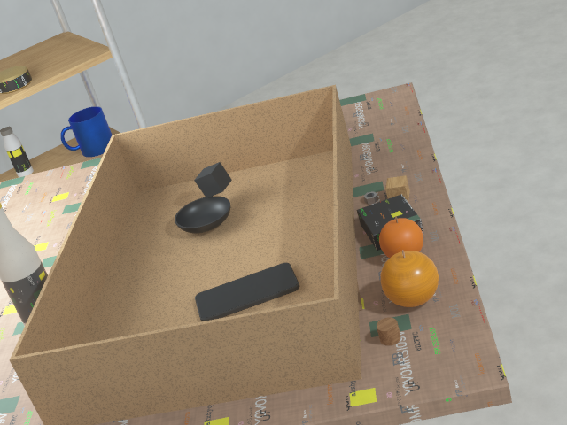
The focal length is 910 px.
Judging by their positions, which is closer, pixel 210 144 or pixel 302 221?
pixel 302 221

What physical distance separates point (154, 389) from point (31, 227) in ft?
2.141

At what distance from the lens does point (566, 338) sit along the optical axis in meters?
2.201

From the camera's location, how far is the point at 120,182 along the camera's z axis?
156.9 cm

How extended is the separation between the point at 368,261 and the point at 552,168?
1.763m

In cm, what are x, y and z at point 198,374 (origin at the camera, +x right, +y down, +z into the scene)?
(-10.1, 19.3, 108.1)

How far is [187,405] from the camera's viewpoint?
1.106 meters

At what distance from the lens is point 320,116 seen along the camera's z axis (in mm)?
1553

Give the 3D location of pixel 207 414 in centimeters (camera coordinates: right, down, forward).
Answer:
(-9.1, 24.2, 109.1)

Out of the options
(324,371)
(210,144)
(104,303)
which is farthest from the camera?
(210,144)

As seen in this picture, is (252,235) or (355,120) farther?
(355,120)

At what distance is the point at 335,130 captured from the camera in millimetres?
1378

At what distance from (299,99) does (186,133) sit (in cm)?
20.6

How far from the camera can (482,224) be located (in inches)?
106.55

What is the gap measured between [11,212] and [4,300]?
312mm

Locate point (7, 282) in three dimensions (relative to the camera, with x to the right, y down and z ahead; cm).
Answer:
(-37.9, 9.6, 125.4)

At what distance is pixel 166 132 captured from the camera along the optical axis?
1.581m

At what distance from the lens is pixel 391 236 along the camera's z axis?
48.26 inches

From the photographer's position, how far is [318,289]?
124.4 cm

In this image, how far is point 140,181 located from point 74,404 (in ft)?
1.955

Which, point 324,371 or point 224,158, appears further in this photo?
point 224,158

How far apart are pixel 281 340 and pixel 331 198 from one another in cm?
43.8

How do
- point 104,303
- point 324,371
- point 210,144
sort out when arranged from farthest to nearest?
point 210,144, point 104,303, point 324,371
